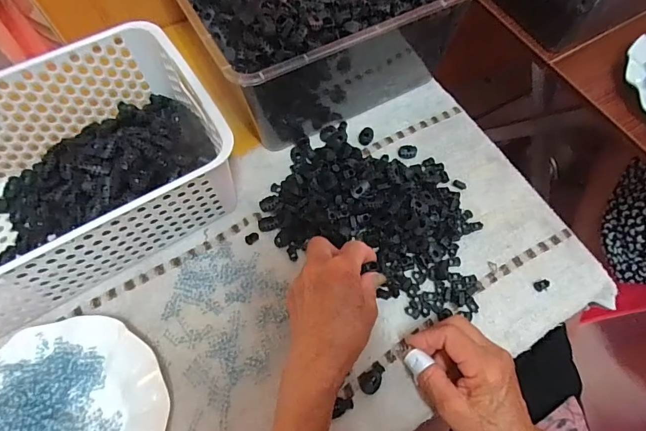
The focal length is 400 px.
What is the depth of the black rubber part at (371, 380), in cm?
37.6
